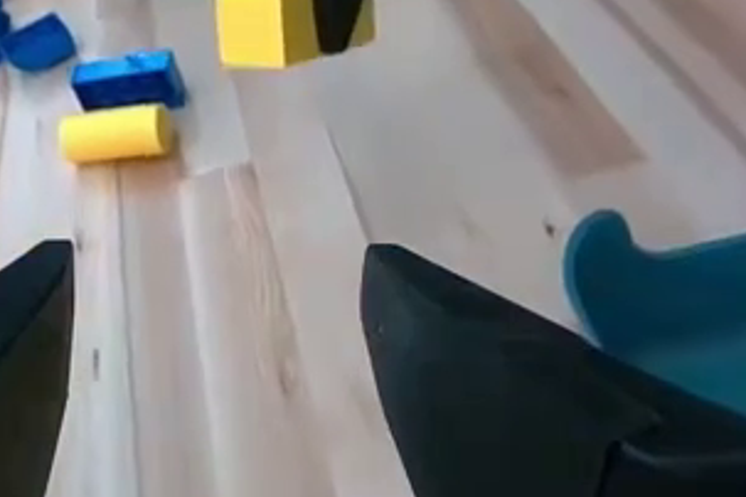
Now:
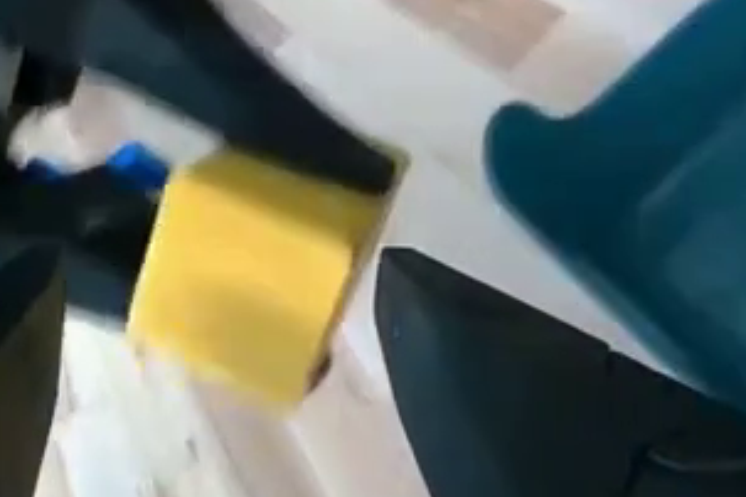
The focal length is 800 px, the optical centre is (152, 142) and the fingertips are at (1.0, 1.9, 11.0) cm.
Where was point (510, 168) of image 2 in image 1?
[586, 273]
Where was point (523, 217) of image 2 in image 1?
[588, 321]
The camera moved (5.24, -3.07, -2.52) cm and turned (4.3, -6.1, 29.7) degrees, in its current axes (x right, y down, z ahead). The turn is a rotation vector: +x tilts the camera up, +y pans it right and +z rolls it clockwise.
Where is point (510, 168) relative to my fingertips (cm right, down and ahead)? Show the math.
Match in image 1: (586, 273)
Lens distortion: small
Corrected for the turn = (586, 273) rotated by (-4.3, 6.1, -29.7) degrees = (727, 70)
Parallax in x = 727 − 510 = 217 px
Pixels from centre = 727 − 152 = 575 px
Depth = (focal length × move right − pixels from centre × move ahead) ÷ parallax = (800 × 5.24 − 575 × (-2.52)) ÷ 217 = (4192 − (-1449)) ÷ 217 = 5641 ÷ 217 = 26.0 cm
Right of the camera = (x − centre x) × depth ÷ focal length = (510 − 152) × 26.0 ÷ 800 = 11.6 cm
Down from the camera = (y − centre y) × depth ÷ focal length = (168 − 142) × 26.0 ÷ 800 = 0.8 cm
From the fingertips = (right, down, depth) − fingertips = (11.6, 0.8, 26.0) − (1.0, 1.9, 11.0) = (10.6, -1.1, 15.0) cm
Between the fingers? no
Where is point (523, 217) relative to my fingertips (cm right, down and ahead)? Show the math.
Match in image 1: (588, 321)
Lens distortion: small
Corrected for the turn = (588, 321) rotated by (-4.3, 6.1, -29.7) degrees = (758, 113)
Parallax in x = 758 − 523 = 235 px
Pixels from centre = 758 − 152 = 606 px
Depth = (focal length × move right − pixels from centre × move ahead) ÷ parallax = (800 × 5.24 − 606 × (-2.52)) ÷ 235 = (4192 − (-1527.12)) ÷ 235 = 5719.12 ÷ 235 = 24.3 cm
Right of the camera = (x − centre x) × depth ÷ focal length = (523 − 152) × 24.3 ÷ 800 = 11.3 cm
Down from the camera = (y − centre y) × depth ÷ focal length = (217 − 142) × 24.3 ÷ 800 = 2.3 cm
From the fingertips = (right, down, depth) − fingertips = (11.3, 2.3, 24.3) − (1.0, 1.9, 11.0) = (10.3, 0.4, 13.3) cm
Between the fingers? no
